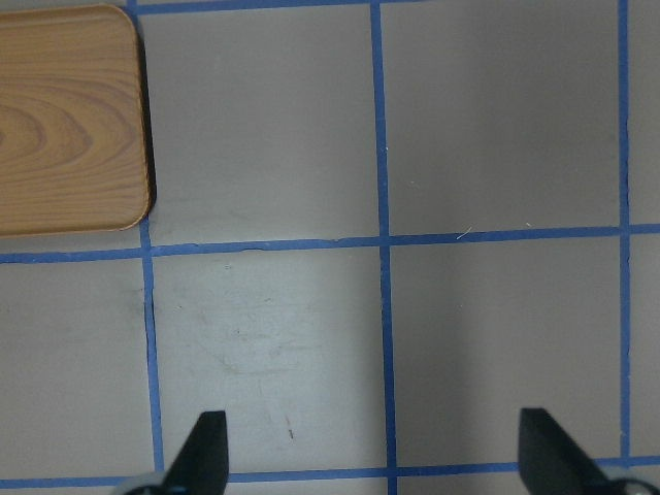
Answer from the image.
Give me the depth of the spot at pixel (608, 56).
The spot at pixel (608, 56) sits about 46.8 centimeters away.
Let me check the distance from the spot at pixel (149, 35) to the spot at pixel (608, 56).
That's roughly 45.6 centimeters.
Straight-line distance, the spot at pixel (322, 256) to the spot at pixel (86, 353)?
26.4 centimeters
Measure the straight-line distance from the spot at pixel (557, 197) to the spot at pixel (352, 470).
I'd say 34.8 centimeters.
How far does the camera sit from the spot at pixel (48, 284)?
48.8 centimeters or so.
